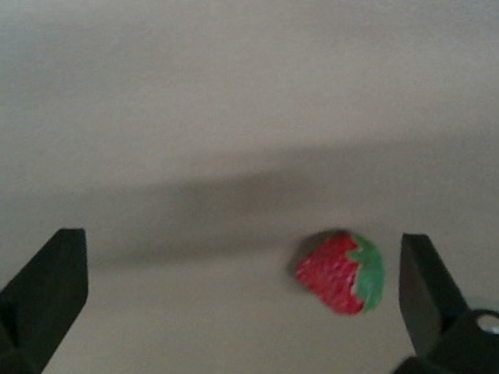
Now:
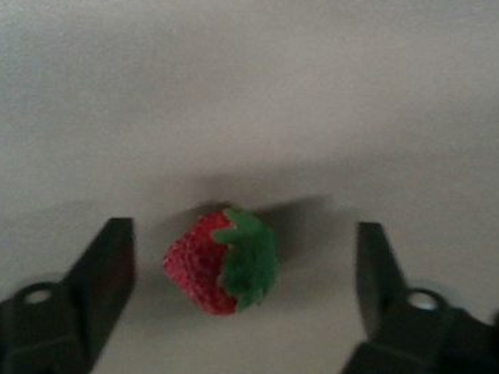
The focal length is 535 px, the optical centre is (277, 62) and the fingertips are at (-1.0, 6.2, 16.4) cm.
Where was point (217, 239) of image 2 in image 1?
[351, 258]
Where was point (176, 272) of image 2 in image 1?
[312, 281]
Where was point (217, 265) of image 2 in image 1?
[352, 277]
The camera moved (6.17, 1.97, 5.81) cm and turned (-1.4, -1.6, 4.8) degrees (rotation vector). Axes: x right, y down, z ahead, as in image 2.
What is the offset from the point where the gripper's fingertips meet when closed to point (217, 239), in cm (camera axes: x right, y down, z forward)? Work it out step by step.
Match in image 1: (351, 258)
Lens distortion: small
With the camera's turn undone = (351, 258) rotated by (1.4, 1.6, -4.8) degrees = (381, 237)
Parallax in x = 381 - 217 = 164 px
Pixels from centre = 381 - 277 = 104 px
Depth = (focal length * move right - pixels from centre * move ahead) / parallax = (535 * 6.17 - 104 * 5.81) / 164 = (3300.95 - 604.24) / 164 = 2696.71 / 164 = 16.4 cm
Right of the camera = (x - centre x) * depth / focal length = (217 - 277) * 16.4 / 535 = -1.8 cm
Down from the camera = (y - centre y) * depth / focal length = (239 - 62) * 16.4 / 535 = 5.4 cm
Offset = (right, down, depth) - fingertips = (-1.8, 5.4, 16.4) - (-1.0, 6.2, 16.4) = (-0.8, -0.8, 0.0) cm
Between the fingers? yes
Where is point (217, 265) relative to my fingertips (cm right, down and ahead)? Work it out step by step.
Match in image 1: (352, 277)
Lens distortion: small
With the camera's turn undone = (352, 277) rotated by (1.4, 1.6, -4.8) degrees = (384, 255)
Parallax in x = 384 - 217 = 167 px
Pixels from centre = 384 - 277 = 107 px
Depth = (focal length * move right - pixels from centre * move ahead) / parallax = (535 * 6.17 - 107 * 5.81) / 167 = (3300.95 - 621.67) / 167 = 2679.28 / 167 = 16.0 cm
Right of the camera = (x - centre x) * depth / focal length = (217 - 277) * 16.0 / 535 = -1.8 cm
Down from the camera = (y - centre y) * depth / focal length = (265 - 62) * 16.0 / 535 = 6.1 cm
Offset = (right, down, depth) - fingertips = (-1.8, 6.1, 16.0) - (-1.0, 6.2, 16.4) = (-0.8, -0.1, -0.4) cm
Between the fingers? yes
